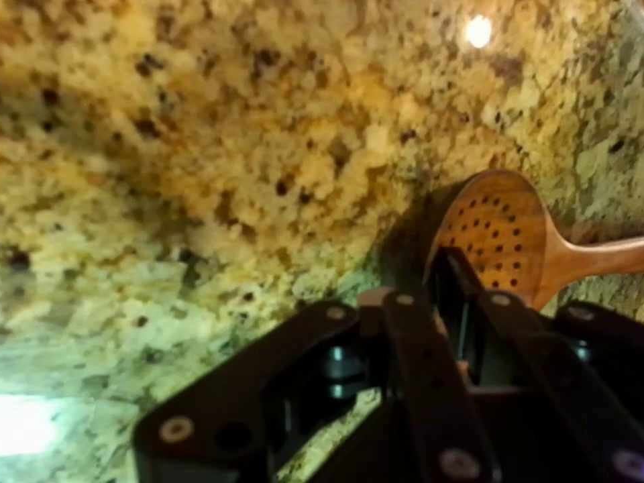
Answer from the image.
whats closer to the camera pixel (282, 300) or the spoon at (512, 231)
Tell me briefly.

Should be pixel (282, 300).

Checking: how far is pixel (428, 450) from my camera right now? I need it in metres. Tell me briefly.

Looks like 0.070 metres.

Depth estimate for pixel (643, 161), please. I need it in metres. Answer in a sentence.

It's roughly 0.259 metres from the lens.

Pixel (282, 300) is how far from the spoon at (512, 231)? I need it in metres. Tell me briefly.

Around 0.097 metres, point to point.

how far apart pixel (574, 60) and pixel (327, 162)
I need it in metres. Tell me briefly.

approx 0.125 metres

